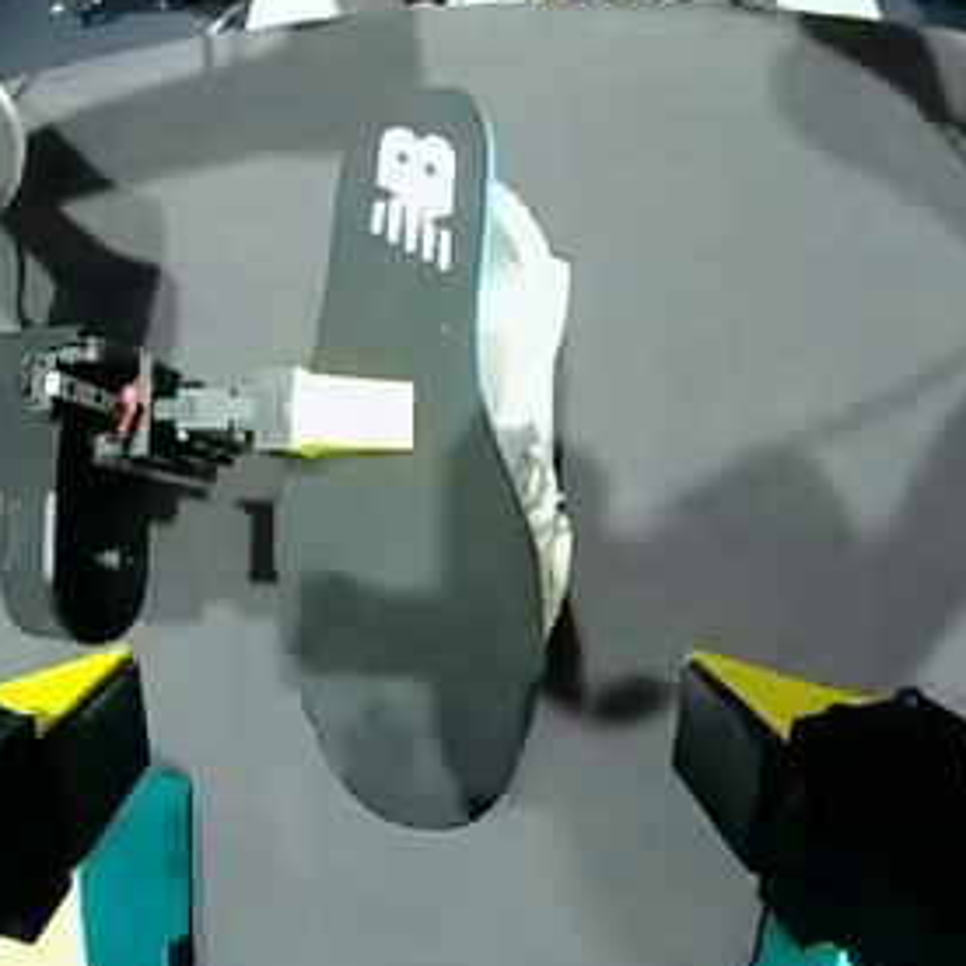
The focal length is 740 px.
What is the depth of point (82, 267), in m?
0.560
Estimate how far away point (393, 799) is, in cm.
21.6
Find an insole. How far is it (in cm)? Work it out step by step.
Position in the image: (404, 551)
Edges: (293, 474), (498, 452)
Apparent size = √((498 - 293)² + (474 - 452)²) = 206 px
True size ≈ 7.1 cm
Depth = focal length × true size / apparent size = 740 × 7.1 / 206 = 25.5 cm
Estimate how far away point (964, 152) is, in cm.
45.5
